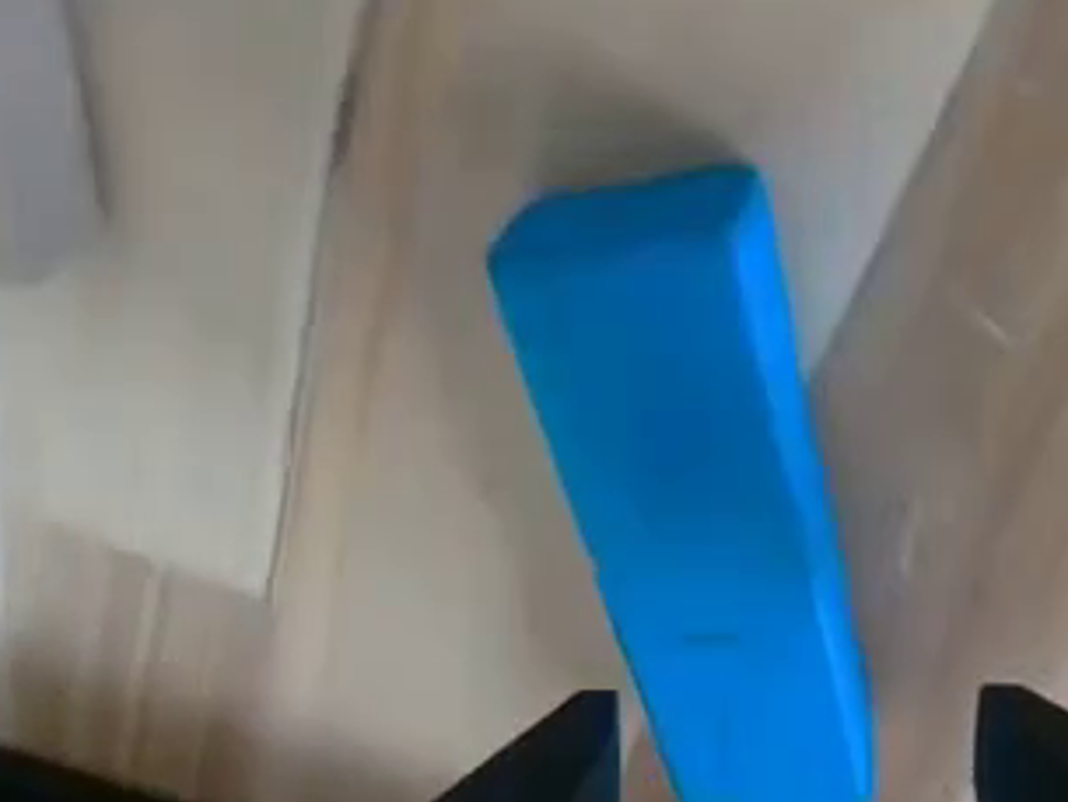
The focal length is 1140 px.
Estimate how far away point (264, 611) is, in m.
0.149
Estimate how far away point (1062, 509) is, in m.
0.126
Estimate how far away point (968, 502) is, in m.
0.126
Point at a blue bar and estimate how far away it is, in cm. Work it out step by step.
Pixel: (684, 485)
Edges: (576, 528), (823, 477)
Size in the image = √((823 − 576)² + (528 − 477)²) = 252 px
Actual size ≈ 2.6 cm
Distance from the camera = focal length × actual size ÷ size in the image = 1140 × 2.6 ÷ 252 = 11.8 cm
